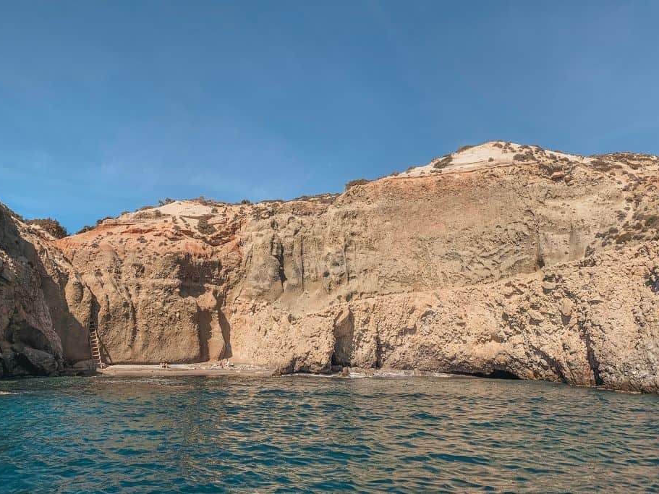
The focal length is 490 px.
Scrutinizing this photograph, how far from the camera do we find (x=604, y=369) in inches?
810

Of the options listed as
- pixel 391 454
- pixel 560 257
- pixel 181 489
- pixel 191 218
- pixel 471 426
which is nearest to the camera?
pixel 181 489

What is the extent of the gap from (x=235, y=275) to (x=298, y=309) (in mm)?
6172

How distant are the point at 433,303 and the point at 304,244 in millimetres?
10804

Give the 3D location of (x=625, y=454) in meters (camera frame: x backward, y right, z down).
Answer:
(-10.68, 6.34, 4.45)

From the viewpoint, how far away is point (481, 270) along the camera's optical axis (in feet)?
91.5

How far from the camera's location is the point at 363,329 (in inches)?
1132

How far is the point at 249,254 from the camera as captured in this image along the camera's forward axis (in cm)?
3532

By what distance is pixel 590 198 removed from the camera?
26.1 m

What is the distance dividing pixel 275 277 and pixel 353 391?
1489 cm

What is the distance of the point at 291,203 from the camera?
3809 centimetres

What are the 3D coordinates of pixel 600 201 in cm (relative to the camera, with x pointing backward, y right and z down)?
(-2560, 1391, -234)

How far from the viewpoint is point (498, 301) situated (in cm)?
2577

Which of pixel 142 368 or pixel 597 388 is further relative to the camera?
pixel 142 368

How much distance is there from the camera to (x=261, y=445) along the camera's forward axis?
11.6m

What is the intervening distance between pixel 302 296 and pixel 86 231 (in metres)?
18.7

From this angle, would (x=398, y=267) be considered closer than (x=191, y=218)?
Yes

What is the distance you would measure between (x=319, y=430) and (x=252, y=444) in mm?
2212

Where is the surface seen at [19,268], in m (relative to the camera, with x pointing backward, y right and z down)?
(-26.12, -16.82, 1.18)

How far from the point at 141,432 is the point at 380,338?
689 inches

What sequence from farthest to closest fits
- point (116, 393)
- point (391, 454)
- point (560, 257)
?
point (560, 257), point (116, 393), point (391, 454)

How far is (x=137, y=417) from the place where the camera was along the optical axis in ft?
47.9

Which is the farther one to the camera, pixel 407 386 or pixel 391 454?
pixel 407 386
